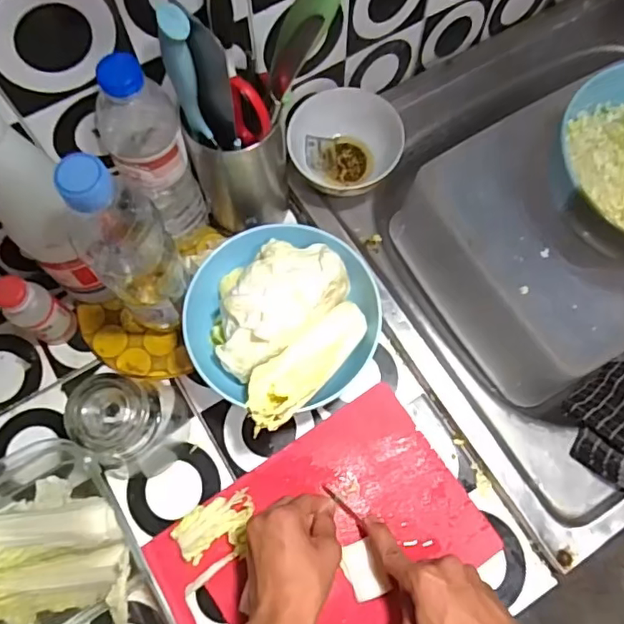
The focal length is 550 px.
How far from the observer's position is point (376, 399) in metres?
0.53

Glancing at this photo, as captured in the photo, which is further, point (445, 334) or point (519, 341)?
point (445, 334)

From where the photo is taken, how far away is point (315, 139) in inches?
23.38

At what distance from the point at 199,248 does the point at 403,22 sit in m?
0.31

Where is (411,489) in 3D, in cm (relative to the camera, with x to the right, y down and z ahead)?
(9.1, 16.3, 50.8)

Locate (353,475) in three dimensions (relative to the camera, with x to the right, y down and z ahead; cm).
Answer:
(3.9, 15.1, 51.0)

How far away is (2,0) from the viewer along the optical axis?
34.4cm

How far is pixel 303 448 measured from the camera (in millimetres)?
525

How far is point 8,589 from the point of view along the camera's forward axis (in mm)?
465

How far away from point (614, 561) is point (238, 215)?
3.755 ft

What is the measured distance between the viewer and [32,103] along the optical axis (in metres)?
0.41

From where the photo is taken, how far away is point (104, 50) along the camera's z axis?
0.41 m

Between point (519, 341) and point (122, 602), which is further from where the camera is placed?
point (519, 341)

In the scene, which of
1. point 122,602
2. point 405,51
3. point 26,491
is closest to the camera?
point 122,602

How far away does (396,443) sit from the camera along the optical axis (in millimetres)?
519

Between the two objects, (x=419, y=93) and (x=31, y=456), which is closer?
(x=31, y=456)

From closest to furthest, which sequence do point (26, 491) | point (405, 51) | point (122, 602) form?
point (122, 602), point (26, 491), point (405, 51)

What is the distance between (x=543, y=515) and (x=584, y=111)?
376 millimetres

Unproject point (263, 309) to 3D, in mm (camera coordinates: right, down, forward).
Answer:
(-41, -2, 473)

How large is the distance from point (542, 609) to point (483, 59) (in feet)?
3.63

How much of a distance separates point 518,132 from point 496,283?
0.18 meters

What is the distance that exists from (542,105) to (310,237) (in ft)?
0.99

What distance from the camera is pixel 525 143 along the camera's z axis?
0.60 metres
